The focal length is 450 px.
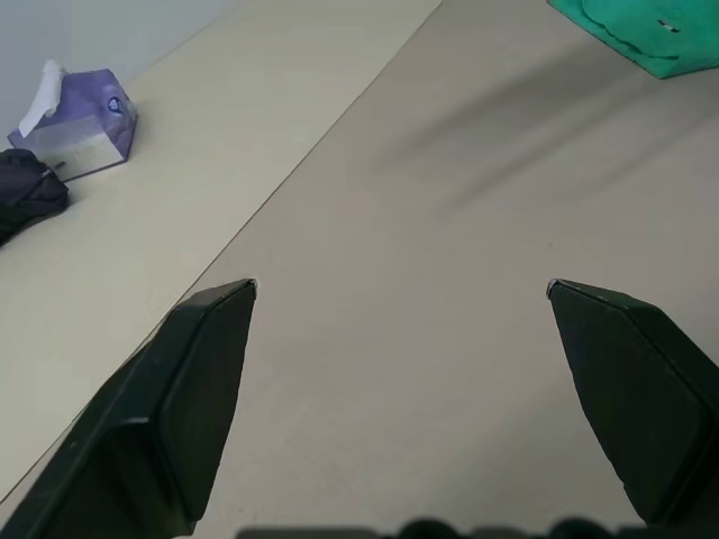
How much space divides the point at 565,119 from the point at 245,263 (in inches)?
11.31

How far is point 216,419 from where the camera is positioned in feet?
0.247

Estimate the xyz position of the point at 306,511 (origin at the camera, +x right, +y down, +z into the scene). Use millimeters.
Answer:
(-25, 115, 210)

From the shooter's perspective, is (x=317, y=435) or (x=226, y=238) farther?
(x=226, y=238)

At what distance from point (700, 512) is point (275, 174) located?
0.391 meters

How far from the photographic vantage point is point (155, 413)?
0.058 m

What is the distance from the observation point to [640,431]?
2.82 inches

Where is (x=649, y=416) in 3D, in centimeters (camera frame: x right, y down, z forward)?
(4.6, 2.3, 6.9)

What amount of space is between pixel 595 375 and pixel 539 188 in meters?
0.259

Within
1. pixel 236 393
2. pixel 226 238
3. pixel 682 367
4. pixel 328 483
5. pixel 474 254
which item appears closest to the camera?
pixel 682 367

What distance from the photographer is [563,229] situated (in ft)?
0.936

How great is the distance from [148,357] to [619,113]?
1.341 feet

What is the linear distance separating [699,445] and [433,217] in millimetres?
268

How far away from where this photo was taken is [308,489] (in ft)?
0.711

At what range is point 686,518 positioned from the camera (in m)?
0.063

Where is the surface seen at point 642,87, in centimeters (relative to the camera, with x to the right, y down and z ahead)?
(24.9, -16.3, 38.3)

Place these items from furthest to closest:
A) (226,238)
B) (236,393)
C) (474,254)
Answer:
(226,238), (474,254), (236,393)

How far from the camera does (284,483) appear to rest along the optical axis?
0.725 feet

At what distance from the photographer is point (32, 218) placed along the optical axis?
0.436m

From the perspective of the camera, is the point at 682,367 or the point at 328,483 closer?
the point at 682,367

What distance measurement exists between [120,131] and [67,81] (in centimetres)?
8.3

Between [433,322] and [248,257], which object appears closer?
[433,322]

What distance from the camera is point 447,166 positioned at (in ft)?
1.167
